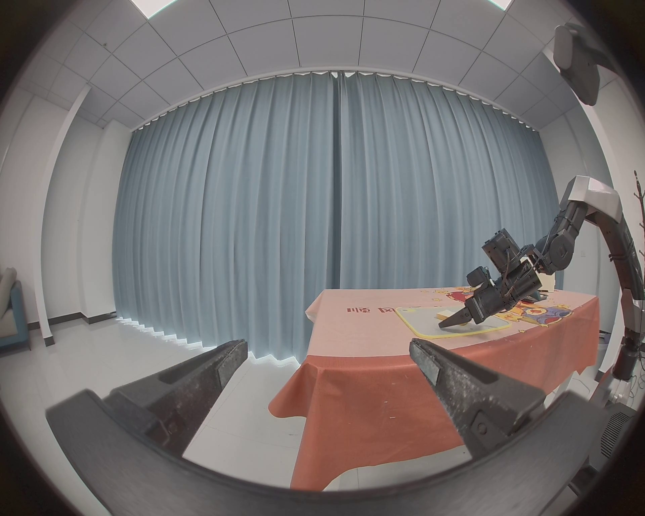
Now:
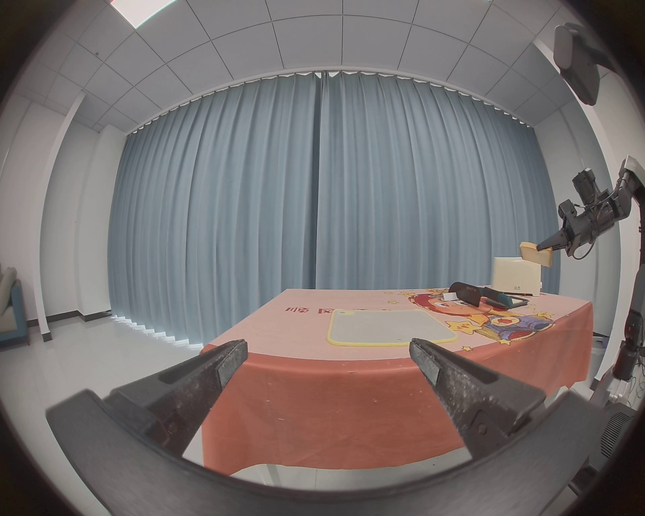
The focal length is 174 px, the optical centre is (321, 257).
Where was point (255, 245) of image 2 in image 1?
[275, 245]
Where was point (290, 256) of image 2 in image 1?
[313, 256]
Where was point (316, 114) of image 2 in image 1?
[335, 114]
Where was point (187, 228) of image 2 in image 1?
[201, 227]
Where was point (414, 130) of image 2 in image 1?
[430, 133]
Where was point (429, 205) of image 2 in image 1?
[446, 206]
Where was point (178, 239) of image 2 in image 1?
[191, 239]
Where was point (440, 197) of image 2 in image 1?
[456, 198]
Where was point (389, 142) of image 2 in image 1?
[408, 144]
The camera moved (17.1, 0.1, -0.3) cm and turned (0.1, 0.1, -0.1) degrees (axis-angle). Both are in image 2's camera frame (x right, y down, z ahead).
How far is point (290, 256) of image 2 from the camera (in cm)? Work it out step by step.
In image 1: (313, 256)
Lens distortion: small
Without the rotation = (313, 256) rotated by (-0.1, -0.1, 0.1) degrees = (313, 256)
Parallax in x = 313 - 290 = 23 px
Pixels from centre = 313 - 321 = -8 px
Depth = (focal length × move right - pixels from centre × move ahead) / parallax = (174 × 17.1 - (-8) × (-0.3)) / 23 = (2975.4 - 2.4) / 23 = 2973 / 23 = 129.3 cm
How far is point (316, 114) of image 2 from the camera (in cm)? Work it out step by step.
In image 1: (335, 114)
Lens distortion: too large to triangulate
Depth ≈ 128.9 cm
